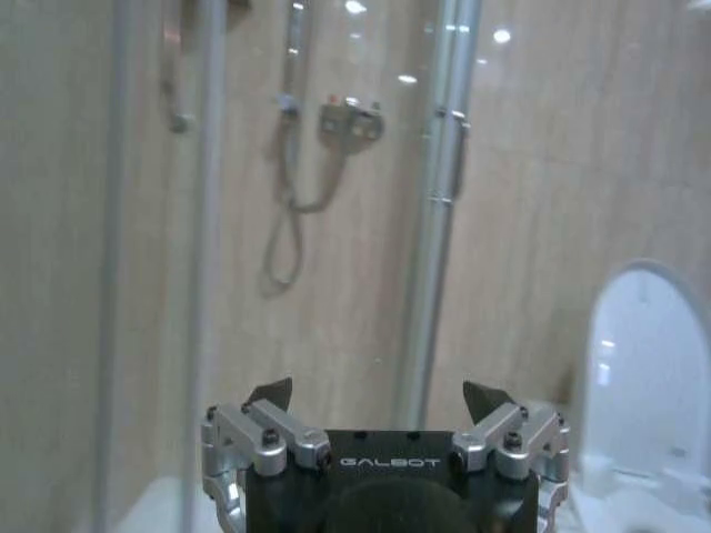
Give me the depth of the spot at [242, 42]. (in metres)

approx. 1.171 metres

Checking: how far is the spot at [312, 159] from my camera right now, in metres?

approx. 1.207 metres

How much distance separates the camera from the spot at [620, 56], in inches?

approx. 47.0 inches

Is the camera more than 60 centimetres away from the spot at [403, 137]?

yes

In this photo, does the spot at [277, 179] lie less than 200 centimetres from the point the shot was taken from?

yes

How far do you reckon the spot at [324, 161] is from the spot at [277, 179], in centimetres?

approx. 16.5 centimetres

